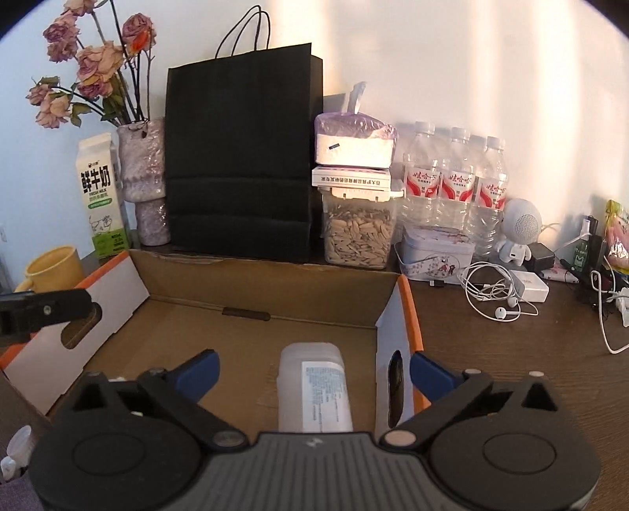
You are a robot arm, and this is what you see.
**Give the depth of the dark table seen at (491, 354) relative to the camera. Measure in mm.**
277mm

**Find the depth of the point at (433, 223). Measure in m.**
0.454m

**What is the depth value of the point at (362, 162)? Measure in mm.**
348mm

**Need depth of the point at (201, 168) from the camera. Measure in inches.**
16.3in

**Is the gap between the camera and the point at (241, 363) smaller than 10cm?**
no

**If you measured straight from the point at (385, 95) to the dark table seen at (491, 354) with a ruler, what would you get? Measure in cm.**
42.2cm

